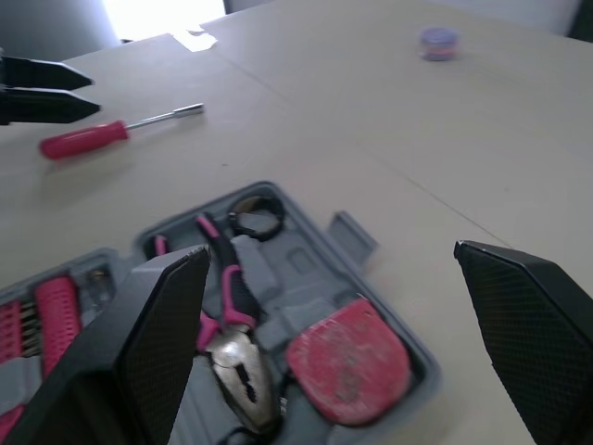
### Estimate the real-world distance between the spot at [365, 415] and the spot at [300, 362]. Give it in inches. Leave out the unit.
1.6

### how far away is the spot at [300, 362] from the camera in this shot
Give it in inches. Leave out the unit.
7.5

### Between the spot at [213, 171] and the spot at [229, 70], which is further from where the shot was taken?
spot at [229, 70]

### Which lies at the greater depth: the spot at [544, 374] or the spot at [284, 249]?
spot at [284, 249]

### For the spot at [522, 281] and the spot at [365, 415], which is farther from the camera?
spot at [365, 415]

